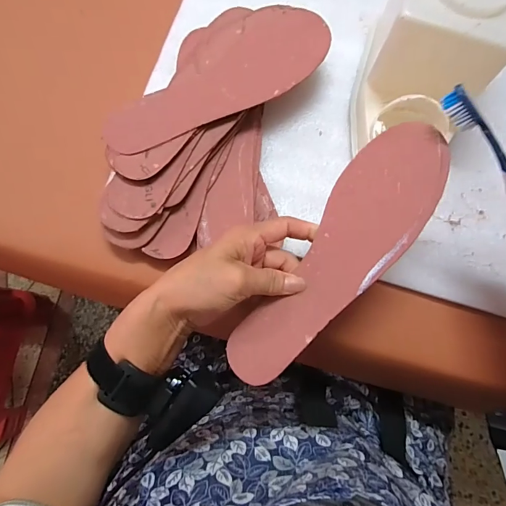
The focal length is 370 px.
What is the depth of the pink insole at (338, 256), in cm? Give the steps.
Endpoints: (433, 126), (254, 386)
Real span ≈ 24.2 cm
Span in the image = sqrt((433 - 254)^2 + (386 - 126)^2) = 316 px
Distance = focal length * real span / span in the image = 370 * 24.2 / 316 = 28.3 cm
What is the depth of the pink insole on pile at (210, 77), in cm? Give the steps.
Endpoints: (107, 127), (330, 36)
Real span ≈ 22.8 cm
Span in the image = sqrt((330 - 107)^2 + (127 - 36)^2) = 241 px
Distance = focal length * real span / span in the image = 370 * 22.8 / 241 = 35.0 cm
